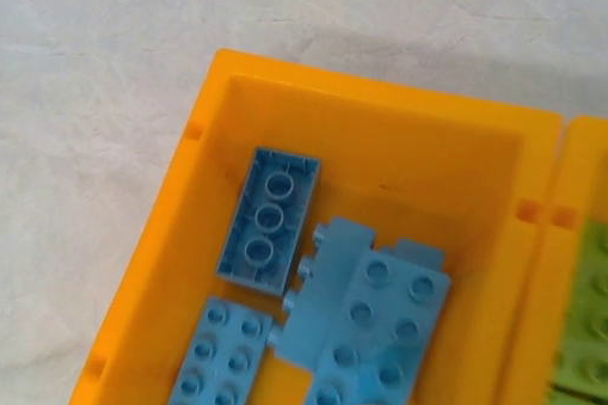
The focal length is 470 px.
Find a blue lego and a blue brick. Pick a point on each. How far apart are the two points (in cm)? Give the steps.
Blue lego: pixel (270, 216), depth: about 21.4 cm
Blue brick: pixel (219, 367), depth: about 20.2 cm
Gap across the image: about 7.0 cm
Depth gap = 21.4 - 20.2 = 1.2 cm
Distance = sqrt(gap across the image^2 + depth gap^2) = sqrt(7.0^2 + 1.2^2) = 7.1 cm
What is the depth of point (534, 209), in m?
0.139
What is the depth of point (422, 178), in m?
0.191
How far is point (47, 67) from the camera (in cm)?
29.2
